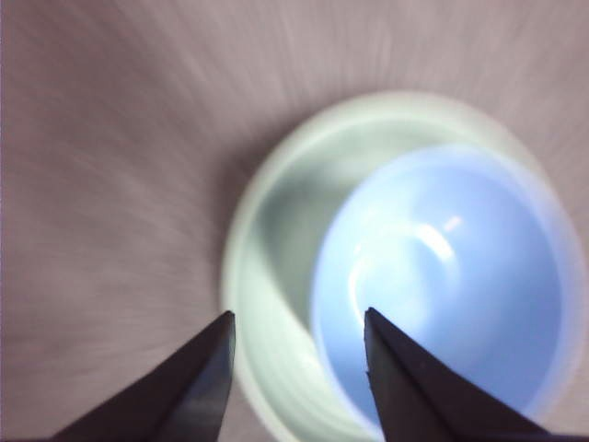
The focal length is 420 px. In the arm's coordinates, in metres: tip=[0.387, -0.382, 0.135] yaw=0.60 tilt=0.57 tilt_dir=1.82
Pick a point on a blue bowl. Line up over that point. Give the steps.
Blue bowl: pixel (453, 241)
Going straight down, the gripper lands at: (265, 312)
Offset right in the picture ≈ 0.110 m
Offset up in the picture ≈ 0.039 m
Picture right, in the arm's axes = (cos(yaw), sin(yaw)) = (cos(0.60), sin(0.60)) = (0.825, 0.565)
Picture up, in the arm's axes = (-sin(yaw), cos(yaw)) = (-0.565, 0.825)
Move = offset right × picture right + offset up × picture up = 0.110 × (0.825, 0.565) + 0.039 × (-0.565, 0.825) = (0.069, 0.094) m
Goal = tip + move = (0.387, -0.382) + (0.069, 0.094) = (0.456, -0.288) m
Length of the move = √(0.069² + 0.094²) = 0.117 m
Lined up to begin with (within 0.02 m)? 0.117 ≥ 0.02, so no
